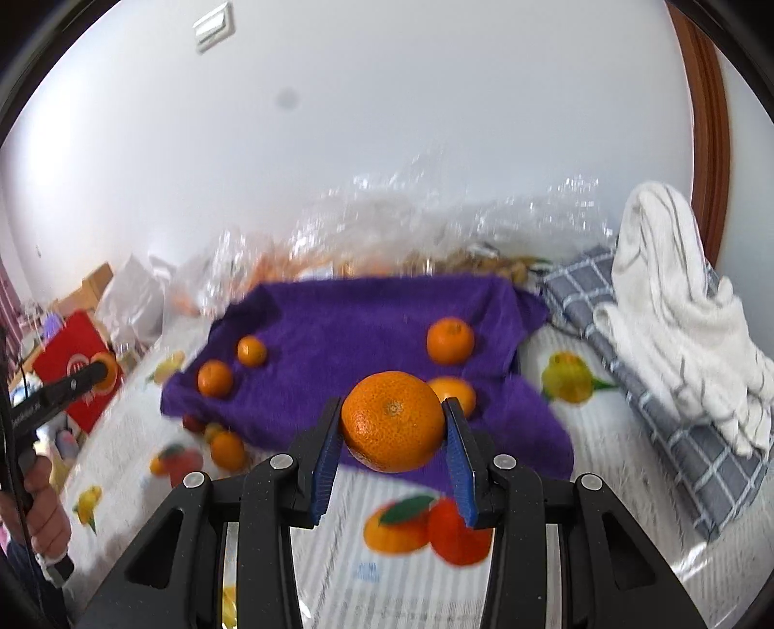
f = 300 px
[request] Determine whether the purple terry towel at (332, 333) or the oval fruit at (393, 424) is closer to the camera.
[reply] oval fruit
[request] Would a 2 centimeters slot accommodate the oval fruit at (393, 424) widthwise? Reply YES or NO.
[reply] NO
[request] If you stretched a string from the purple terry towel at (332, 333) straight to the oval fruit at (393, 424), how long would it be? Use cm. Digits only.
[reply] 24.4
